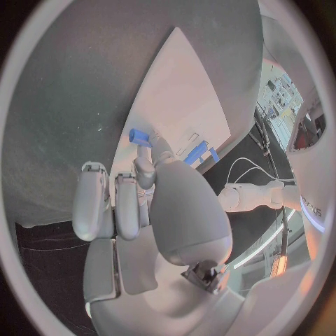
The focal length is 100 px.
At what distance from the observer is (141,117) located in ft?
0.341

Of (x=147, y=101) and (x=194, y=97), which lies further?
(x=194, y=97)

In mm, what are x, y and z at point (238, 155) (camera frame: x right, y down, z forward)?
(589, -76, 626)

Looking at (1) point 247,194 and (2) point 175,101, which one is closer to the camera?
(2) point 175,101

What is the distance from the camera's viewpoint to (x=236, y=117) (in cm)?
22.4

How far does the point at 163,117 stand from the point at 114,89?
6.7cm

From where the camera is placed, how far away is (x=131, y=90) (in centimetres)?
7.8

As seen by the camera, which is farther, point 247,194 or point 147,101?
point 247,194

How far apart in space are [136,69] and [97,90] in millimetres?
38

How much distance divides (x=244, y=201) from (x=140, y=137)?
480 millimetres

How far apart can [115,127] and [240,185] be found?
0.514 metres

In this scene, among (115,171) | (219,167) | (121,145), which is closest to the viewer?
(121,145)

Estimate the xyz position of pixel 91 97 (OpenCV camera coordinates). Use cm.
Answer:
(-6.6, -5.1, 6.1)

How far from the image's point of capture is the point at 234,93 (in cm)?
14.3

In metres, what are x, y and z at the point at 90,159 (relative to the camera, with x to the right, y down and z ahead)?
(-0.107, -0.010, 0.112)

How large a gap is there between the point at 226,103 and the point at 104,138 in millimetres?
225

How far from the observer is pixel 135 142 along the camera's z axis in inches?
4.51

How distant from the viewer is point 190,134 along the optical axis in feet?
0.592

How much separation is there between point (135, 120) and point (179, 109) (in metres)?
0.060

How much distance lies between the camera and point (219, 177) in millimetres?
747

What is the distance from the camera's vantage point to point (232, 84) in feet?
0.398

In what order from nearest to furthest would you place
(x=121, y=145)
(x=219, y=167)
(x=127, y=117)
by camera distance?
(x=127, y=117), (x=121, y=145), (x=219, y=167)

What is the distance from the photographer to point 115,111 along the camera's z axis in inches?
3.38
